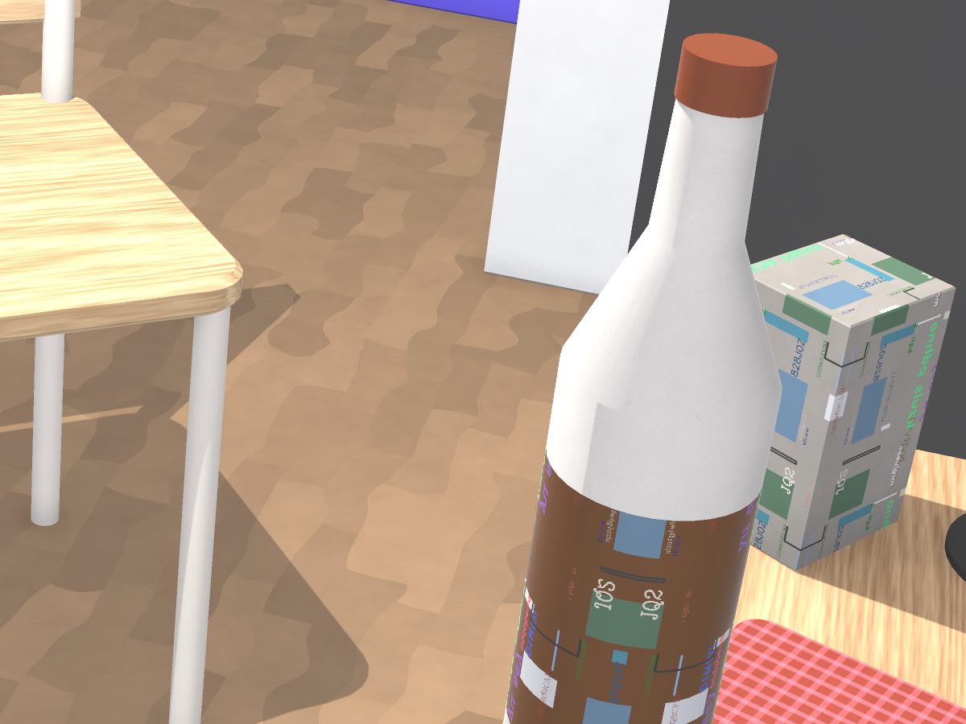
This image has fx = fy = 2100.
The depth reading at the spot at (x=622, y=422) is 68.3 centimetres.
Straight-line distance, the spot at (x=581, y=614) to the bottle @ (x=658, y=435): 7.8 centimetres.
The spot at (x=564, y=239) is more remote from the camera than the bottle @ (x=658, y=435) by 207.1 centimetres.
